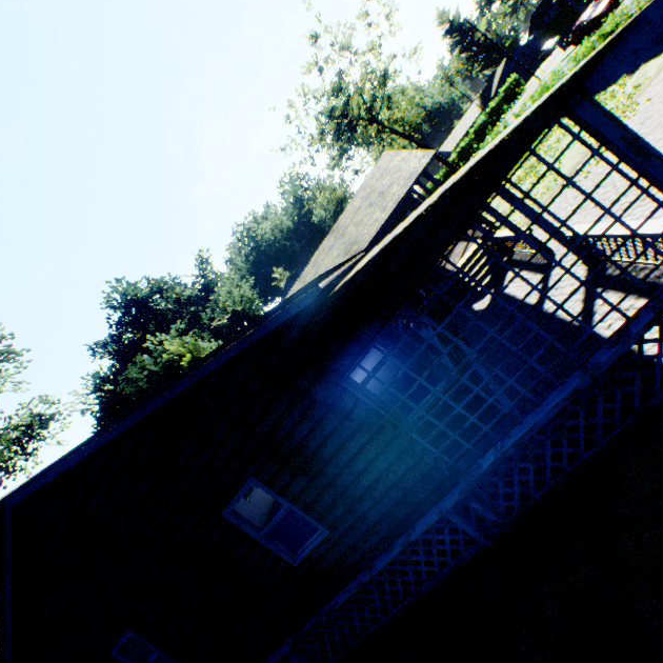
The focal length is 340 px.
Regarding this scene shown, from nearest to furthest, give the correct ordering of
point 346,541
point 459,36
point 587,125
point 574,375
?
point 587,125 < point 574,375 < point 346,541 < point 459,36

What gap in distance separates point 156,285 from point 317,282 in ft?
155

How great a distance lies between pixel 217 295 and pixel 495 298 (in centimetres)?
4738

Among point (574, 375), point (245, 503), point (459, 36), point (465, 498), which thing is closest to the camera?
point (574, 375)

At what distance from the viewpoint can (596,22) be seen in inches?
1112

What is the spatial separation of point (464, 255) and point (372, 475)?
11050 mm

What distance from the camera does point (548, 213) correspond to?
395 cm

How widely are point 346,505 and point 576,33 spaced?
1756 inches

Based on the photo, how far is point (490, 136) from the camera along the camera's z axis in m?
29.3

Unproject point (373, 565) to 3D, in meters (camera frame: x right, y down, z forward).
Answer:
(0.68, 3.84, 5.54)

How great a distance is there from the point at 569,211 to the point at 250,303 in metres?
39.3

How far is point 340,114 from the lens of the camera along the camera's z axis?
37.2 metres

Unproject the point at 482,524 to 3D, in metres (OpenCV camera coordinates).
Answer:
(2.34, 2.99, 5.22)

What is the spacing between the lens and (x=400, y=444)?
4.95 meters

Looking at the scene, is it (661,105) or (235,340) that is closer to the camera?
(235,340)

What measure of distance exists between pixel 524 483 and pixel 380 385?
7.15 meters

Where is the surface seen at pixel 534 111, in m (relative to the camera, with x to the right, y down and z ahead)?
(1.95, -2.12, 3.24)

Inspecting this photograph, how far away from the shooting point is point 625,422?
448cm

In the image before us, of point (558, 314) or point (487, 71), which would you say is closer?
point (558, 314)

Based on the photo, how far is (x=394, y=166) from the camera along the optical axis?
49.5 ft

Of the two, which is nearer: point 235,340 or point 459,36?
point 235,340

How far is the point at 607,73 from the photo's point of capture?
3701 millimetres

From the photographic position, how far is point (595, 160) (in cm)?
1120
